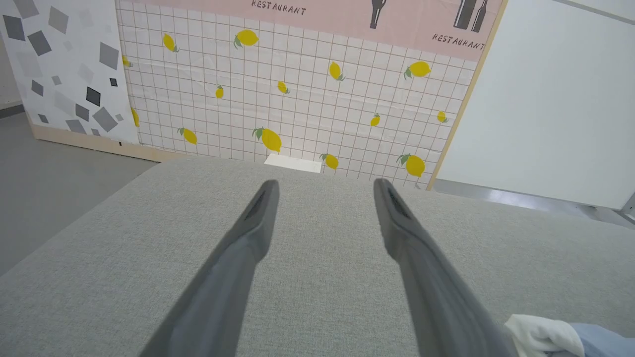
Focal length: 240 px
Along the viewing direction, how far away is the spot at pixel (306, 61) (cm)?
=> 82.7
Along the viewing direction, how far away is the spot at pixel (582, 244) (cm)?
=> 38.8
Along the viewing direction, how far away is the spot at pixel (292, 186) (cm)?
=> 41.7
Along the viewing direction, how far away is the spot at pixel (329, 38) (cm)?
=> 79.0
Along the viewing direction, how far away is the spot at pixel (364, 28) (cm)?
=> 76.9
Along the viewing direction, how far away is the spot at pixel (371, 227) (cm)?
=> 34.1
